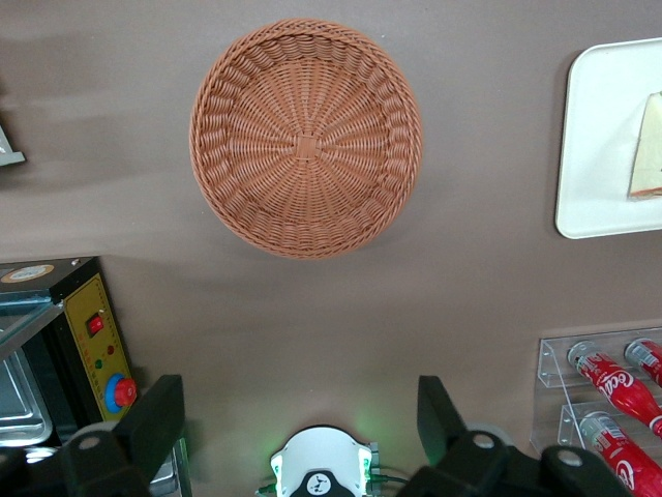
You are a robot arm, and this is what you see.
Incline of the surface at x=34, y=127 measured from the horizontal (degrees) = 0
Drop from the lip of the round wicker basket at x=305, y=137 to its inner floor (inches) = 1.8
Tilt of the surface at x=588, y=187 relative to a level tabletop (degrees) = 0
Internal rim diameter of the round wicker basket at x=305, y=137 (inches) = 10.9
